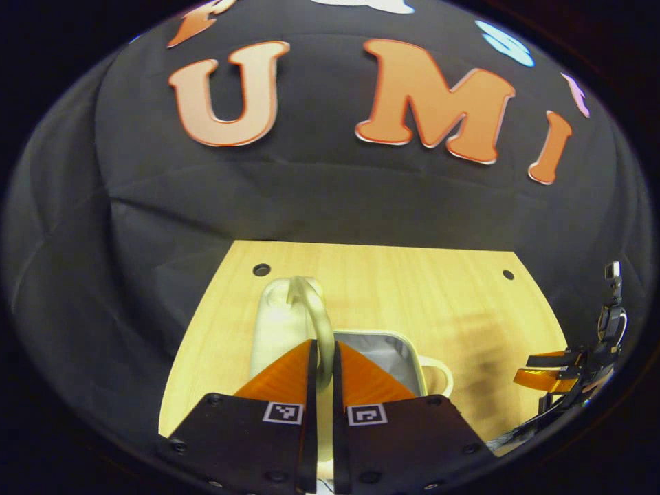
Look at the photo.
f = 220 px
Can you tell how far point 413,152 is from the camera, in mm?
443

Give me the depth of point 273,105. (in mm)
354

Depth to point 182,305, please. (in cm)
74.3

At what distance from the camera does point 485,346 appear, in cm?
43.8

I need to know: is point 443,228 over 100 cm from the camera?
No

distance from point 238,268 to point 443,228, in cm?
67.8

